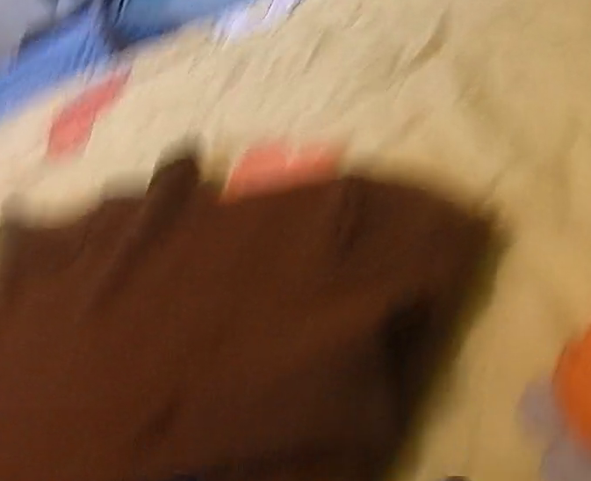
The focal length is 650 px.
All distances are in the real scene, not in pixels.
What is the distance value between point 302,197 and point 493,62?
0.12 meters

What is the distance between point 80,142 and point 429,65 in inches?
11.98

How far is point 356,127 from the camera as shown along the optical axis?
0.32 meters

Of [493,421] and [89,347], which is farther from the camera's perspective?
[89,347]

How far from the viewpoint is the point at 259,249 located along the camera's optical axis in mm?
266

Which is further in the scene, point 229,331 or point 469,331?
point 229,331

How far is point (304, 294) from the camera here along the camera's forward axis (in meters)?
0.23

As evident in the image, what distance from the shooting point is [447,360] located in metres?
0.19

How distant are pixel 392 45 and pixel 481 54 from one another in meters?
0.07

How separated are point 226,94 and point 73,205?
0.12 meters

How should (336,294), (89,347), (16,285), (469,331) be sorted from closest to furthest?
(469,331) < (336,294) < (89,347) < (16,285)

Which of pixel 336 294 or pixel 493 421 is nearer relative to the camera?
pixel 493 421

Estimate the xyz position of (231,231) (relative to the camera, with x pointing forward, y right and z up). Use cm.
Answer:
(28.6, -2.8, 0.4)

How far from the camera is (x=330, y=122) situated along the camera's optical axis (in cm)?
33.6

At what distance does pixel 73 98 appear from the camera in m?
0.64

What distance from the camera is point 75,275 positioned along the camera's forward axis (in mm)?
336

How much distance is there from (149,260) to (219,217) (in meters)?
0.04

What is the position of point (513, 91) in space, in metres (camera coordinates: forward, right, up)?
(0.283, 0.098, 0.070)

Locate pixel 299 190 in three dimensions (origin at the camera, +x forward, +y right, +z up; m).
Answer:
(0.279, 0.001, 0.021)

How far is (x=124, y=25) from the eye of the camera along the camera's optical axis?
38.39 inches

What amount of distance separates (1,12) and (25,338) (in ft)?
8.87

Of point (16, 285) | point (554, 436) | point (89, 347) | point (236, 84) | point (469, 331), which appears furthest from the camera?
point (236, 84)

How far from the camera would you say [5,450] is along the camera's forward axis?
25.0 centimetres
